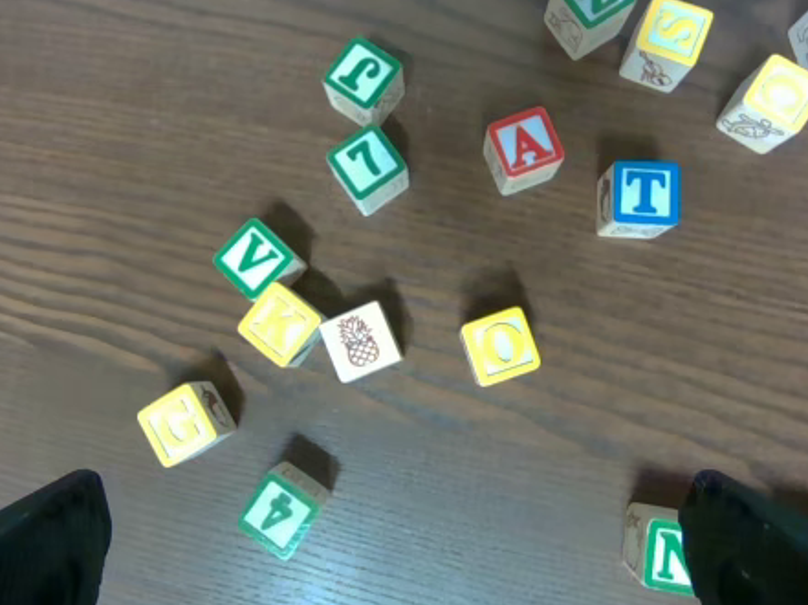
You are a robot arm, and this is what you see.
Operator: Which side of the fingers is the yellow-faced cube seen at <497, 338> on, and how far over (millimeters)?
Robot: right by 50
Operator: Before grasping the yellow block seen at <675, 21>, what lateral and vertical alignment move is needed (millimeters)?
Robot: right by 139, then up by 66
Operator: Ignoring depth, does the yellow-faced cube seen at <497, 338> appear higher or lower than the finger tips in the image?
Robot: higher
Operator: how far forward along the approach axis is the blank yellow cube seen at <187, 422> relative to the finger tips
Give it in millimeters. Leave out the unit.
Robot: 155
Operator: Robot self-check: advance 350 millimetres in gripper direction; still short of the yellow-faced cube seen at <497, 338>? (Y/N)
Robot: N
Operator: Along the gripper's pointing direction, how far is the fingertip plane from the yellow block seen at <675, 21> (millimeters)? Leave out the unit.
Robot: 246
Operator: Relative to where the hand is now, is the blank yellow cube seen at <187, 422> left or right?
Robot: left
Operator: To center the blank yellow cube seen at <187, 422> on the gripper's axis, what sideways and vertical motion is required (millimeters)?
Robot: left by 95, then down by 105
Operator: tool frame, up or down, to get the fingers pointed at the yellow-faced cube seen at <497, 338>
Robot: down
